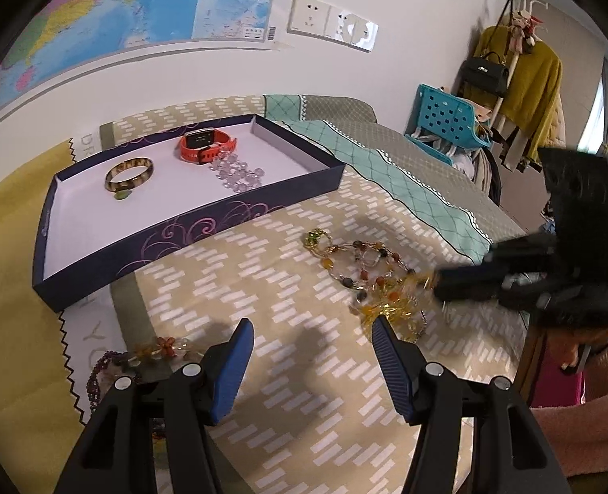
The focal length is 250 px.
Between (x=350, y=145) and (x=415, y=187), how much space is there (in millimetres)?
131

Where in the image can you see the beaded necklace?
(367, 273)

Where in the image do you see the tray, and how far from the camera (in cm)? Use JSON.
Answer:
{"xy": [190, 240], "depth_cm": 17.3}

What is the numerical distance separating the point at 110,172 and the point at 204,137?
0.426 ft

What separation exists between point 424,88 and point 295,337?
0.93m

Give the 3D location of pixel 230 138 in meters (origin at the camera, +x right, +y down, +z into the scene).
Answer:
(-0.092, -0.137, 0.280)

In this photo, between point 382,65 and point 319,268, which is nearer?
point 319,268

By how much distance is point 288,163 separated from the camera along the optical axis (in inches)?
11.44

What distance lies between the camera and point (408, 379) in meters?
0.07

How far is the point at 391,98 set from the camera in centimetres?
64.5

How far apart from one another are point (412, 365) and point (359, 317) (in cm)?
8.4

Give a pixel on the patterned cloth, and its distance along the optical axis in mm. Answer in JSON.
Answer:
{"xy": [270, 288], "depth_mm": 162}

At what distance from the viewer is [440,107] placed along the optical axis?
26.16 inches

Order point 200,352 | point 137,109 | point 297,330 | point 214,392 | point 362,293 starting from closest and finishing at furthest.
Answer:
point 214,392 < point 200,352 < point 297,330 < point 362,293 < point 137,109

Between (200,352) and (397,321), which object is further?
(397,321)

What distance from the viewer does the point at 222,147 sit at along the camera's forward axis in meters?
0.26

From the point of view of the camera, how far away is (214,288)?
0.15 meters

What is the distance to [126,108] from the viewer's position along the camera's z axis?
0.26 m

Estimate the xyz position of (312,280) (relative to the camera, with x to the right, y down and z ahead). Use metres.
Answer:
(0.006, 0.024, 0.173)

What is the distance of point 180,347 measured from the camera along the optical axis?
12.0cm
